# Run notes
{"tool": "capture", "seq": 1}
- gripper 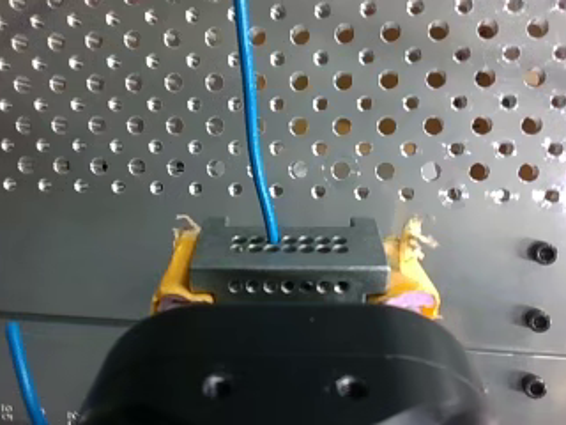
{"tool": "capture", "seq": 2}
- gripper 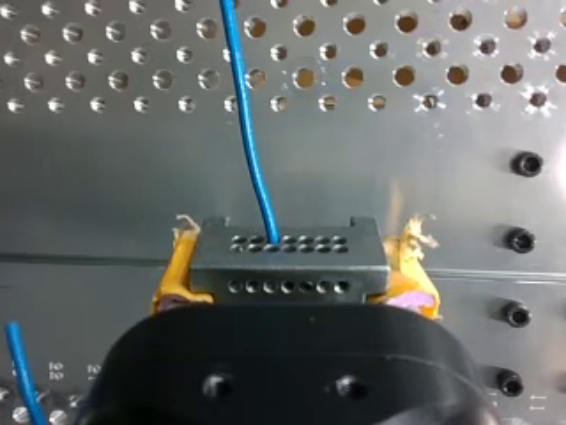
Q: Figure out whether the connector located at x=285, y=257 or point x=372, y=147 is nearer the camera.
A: That's the connector located at x=285, y=257.
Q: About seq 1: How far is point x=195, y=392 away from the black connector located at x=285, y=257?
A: 49 millimetres or so.
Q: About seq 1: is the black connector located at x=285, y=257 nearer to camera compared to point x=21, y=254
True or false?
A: true
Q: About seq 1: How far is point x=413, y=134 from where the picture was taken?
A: That's 235 millimetres.
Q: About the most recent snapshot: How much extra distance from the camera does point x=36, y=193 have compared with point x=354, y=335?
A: Something like 164 millimetres.
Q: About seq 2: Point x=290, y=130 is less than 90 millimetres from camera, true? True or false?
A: false
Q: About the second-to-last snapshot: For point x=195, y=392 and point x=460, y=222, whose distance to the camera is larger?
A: Farther: point x=460, y=222
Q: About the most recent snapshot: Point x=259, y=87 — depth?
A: Around 221 millimetres.
